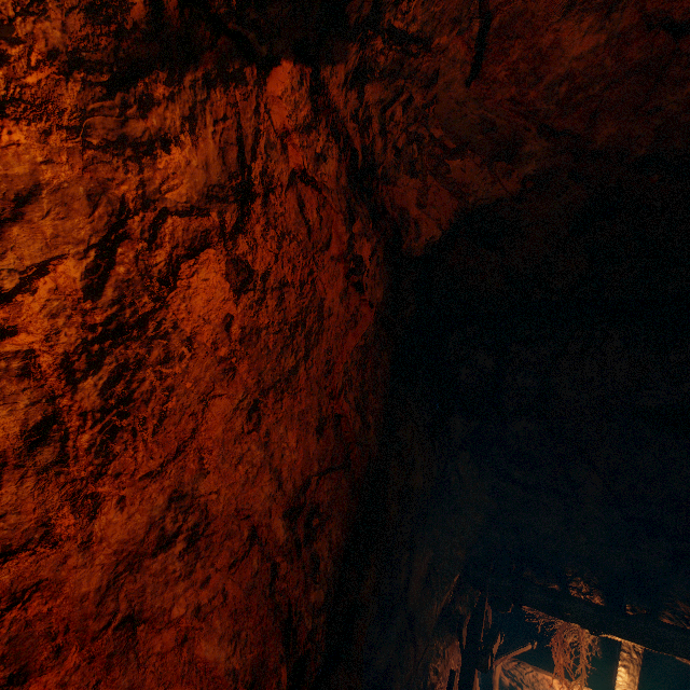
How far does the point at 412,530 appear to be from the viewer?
4.21 metres

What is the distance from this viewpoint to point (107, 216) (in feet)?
4.46

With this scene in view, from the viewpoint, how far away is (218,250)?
174 centimetres

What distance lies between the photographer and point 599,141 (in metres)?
2.73

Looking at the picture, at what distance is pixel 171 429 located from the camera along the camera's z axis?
5.14 feet

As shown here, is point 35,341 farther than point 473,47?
No

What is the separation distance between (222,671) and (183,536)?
532 millimetres

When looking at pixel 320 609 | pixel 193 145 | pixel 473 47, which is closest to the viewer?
pixel 193 145

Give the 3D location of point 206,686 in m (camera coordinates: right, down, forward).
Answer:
(-0.53, 1.31, 1.33)

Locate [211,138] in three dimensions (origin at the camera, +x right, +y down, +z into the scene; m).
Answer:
(-0.65, -1.01, 1.69)

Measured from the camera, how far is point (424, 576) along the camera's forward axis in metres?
4.83

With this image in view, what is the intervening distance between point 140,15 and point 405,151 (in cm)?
222

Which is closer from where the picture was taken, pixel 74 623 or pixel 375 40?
pixel 74 623

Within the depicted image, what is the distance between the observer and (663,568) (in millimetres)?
5035

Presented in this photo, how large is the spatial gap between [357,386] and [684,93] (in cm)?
307

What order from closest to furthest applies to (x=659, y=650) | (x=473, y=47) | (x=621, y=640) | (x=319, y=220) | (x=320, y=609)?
(x=320, y=609), (x=319, y=220), (x=473, y=47), (x=659, y=650), (x=621, y=640)

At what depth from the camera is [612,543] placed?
5273mm

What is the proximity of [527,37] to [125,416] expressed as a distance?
3399mm

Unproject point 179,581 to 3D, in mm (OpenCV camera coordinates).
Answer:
(-683, 976, 1423)

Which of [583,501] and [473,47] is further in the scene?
[583,501]

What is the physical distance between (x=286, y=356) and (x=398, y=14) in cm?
238

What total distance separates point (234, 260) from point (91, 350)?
2.52 feet

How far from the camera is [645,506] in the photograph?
473cm
